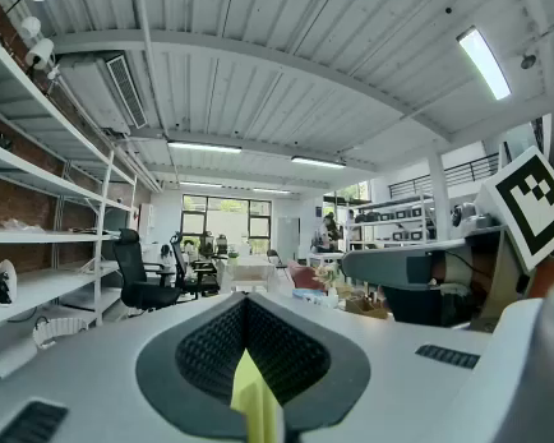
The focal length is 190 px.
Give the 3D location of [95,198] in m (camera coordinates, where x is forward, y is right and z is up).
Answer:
(1.407, -1.800, 0.191)

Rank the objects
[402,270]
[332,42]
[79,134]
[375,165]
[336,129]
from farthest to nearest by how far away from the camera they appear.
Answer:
[375,165] > [336,129] > [332,42] > [79,134] > [402,270]

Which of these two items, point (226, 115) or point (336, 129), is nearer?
point (226, 115)

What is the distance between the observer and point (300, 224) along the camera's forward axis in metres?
6.508

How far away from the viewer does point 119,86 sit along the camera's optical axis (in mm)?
1300

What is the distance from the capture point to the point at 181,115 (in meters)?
2.473

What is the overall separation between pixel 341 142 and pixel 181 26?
3250 millimetres

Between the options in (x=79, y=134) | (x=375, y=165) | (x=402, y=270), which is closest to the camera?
(x=402, y=270)

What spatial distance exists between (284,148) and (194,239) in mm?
3794

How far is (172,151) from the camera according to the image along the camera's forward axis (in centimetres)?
367.3

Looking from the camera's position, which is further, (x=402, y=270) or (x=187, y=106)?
(x=187, y=106)

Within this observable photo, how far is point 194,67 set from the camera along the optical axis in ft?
5.276

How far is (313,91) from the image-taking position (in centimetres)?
216.6

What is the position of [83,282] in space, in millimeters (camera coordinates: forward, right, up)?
(1251, -1770, -646)

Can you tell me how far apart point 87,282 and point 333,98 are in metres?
3.621

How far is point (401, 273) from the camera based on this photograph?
140 mm

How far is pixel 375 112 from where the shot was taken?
2.557m

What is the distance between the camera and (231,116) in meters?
2.653

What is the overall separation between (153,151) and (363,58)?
424.0 centimetres

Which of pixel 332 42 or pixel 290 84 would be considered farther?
pixel 290 84

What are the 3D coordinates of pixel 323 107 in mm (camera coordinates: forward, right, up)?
(2510, 716, 1605)

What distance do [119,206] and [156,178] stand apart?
11.821 ft

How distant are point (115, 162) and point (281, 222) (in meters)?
4.892
